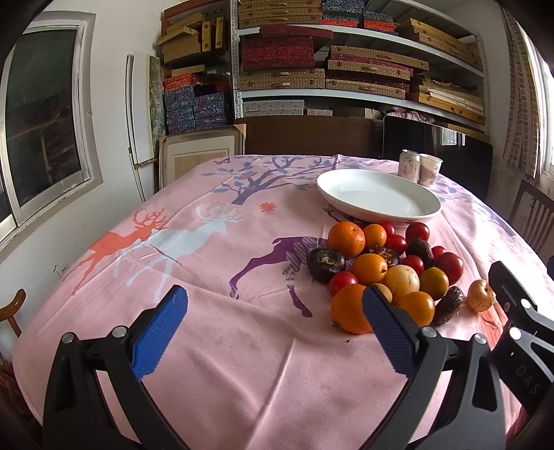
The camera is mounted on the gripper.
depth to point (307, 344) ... 15.4 centimetres
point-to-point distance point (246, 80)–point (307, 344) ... 139.7 centimetres
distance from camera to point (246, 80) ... 109.1 centimetres
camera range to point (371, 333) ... 15.5 centimetres
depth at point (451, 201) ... 38.5 centimetres
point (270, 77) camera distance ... 106.1 centimetres
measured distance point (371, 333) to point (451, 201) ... 44.7 centimetres
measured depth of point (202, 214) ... 36.1 centimetres
